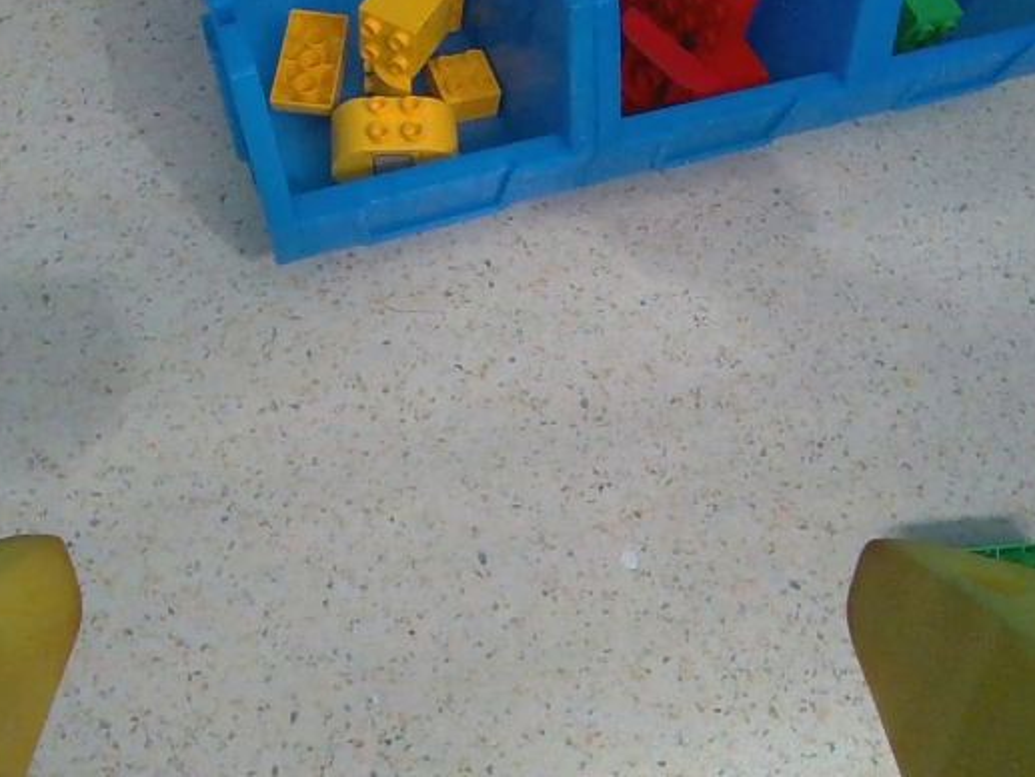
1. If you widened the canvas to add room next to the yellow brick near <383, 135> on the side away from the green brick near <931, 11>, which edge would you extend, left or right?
Left.
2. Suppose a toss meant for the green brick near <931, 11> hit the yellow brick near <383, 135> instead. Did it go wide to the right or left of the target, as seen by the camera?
Left.
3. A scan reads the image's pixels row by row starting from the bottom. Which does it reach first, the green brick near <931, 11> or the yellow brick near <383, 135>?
The yellow brick.
